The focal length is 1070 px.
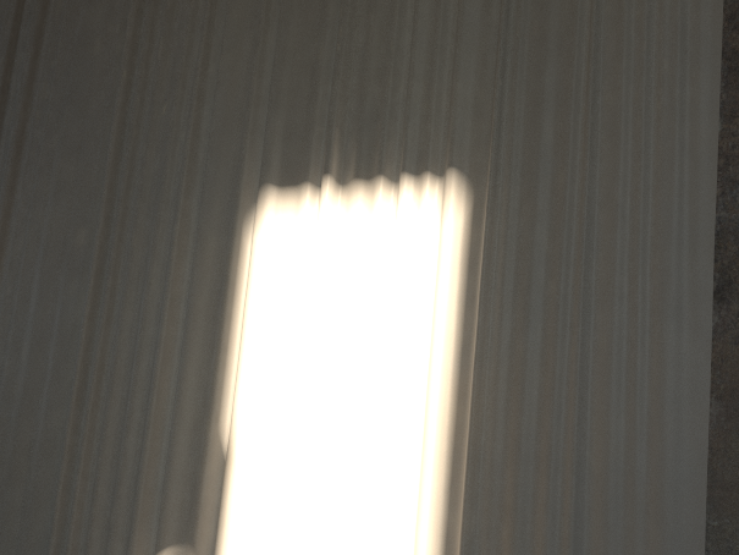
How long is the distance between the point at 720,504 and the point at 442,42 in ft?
13.4

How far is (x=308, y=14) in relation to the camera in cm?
917

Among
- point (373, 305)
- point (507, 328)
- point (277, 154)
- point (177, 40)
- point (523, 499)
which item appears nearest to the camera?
point (523, 499)

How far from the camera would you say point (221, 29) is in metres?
9.62

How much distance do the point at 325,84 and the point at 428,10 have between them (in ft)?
3.25

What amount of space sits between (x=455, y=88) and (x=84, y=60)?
3.69m

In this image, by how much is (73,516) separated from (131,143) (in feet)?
10.4

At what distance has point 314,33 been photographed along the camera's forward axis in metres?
9.09

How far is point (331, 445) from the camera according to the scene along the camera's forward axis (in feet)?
25.6

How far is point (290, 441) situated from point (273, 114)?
2673 millimetres

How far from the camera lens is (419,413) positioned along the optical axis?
299 inches

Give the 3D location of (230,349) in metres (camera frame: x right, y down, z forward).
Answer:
(-1.08, 0.56, 8.49)

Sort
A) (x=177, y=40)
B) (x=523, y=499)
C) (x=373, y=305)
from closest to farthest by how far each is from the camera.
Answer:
(x=523, y=499) → (x=373, y=305) → (x=177, y=40)

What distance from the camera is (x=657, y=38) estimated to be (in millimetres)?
7690

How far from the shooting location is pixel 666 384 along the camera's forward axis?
680 cm

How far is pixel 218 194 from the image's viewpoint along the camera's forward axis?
898 centimetres

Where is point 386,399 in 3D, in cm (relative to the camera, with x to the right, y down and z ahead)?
(12, 87, 768)

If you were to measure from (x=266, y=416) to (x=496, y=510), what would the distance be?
2.00 meters

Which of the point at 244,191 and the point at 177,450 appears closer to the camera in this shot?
the point at 177,450

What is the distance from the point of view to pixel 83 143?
9.84 meters

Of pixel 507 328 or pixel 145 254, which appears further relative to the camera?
pixel 145 254

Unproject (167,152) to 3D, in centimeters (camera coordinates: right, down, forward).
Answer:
(-165, -101, 933)

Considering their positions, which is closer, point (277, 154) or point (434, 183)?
point (434, 183)
